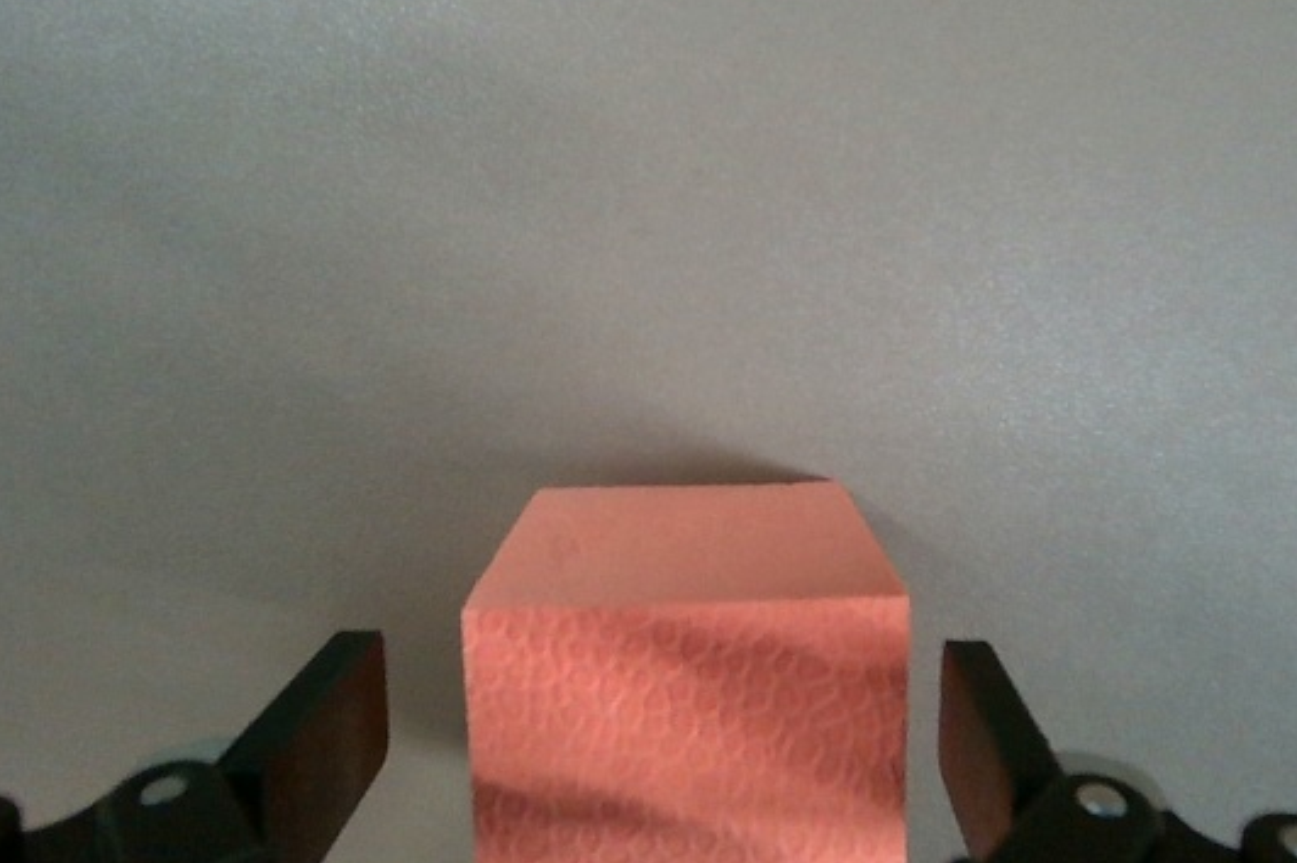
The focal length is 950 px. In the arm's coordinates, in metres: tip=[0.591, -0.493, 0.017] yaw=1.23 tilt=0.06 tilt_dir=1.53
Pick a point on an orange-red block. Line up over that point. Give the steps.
Orange-red block: at (688, 698)
Where the gripper would land: (665, 686)
Gap right in the image ≈ 0.004 m
Gap up in the image ≈ 0.016 m
Image right, in the arm's axes = (cos(yaw), sin(yaw)) = (cos(1.23), sin(1.23)) = (0.334, 0.942)
Image up, in the arm's axes = (-sin(yaw), cos(yaw)) = (-0.942, 0.334)
Move = gap right × image right + gap up × image up = 0.004 × (0.334, 0.942) + 0.016 × (-0.942, 0.334) = (-0.014, 0.009) m
Target = tip + move = (0.591, -0.493) + (-0.014, 0.009) = (0.577, -0.484) m
Length of the move = √((-0.014)² + 0.009²) = 0.017 m
Lined up before the move (within 0.02 m)? 0.017 < 0.02, so yes
